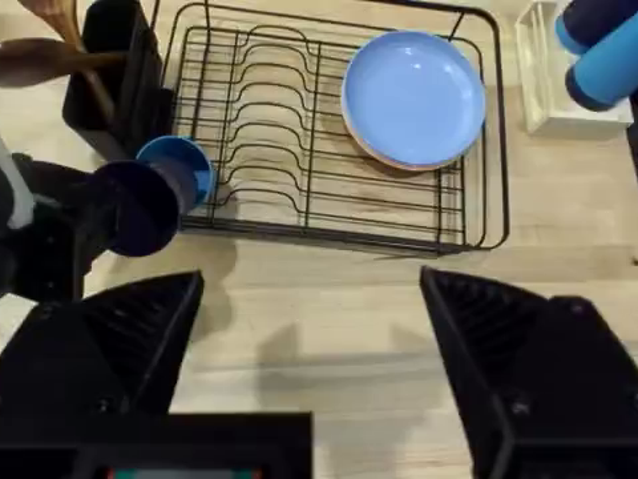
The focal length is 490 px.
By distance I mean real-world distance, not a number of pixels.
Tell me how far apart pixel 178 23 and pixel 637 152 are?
166.2 cm

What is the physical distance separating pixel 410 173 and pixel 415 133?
52 mm

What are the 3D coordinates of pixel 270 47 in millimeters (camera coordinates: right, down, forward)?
(-65, -257, 643)

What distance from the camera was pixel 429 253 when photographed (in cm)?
59.2

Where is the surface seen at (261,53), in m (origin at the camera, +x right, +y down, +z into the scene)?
(-0.077, -0.246, 0.639)

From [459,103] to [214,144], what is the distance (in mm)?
307

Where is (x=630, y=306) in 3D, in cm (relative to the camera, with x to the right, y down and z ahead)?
(38.3, 8.3, 61.0)

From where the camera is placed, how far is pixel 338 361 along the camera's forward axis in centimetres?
54.9

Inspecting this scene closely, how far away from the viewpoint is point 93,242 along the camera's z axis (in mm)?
295

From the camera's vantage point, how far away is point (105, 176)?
35.4 cm

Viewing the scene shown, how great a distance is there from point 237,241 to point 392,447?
287mm

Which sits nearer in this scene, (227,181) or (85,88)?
(85,88)

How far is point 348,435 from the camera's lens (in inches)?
20.84

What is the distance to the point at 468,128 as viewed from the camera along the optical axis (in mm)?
592

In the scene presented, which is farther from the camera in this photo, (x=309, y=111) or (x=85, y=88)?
(x=309, y=111)

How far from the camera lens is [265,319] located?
55.0 cm

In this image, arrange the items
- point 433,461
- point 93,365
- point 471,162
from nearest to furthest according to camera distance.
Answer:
point 93,365 < point 433,461 < point 471,162

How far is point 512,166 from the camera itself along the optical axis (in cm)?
64.2

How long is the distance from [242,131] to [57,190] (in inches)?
13.46

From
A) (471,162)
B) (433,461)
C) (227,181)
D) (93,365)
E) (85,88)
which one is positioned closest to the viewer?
(93,365)

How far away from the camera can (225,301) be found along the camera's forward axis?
21.65 inches

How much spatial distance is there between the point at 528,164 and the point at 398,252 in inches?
8.67

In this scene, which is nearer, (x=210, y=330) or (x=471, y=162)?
(x=210, y=330)
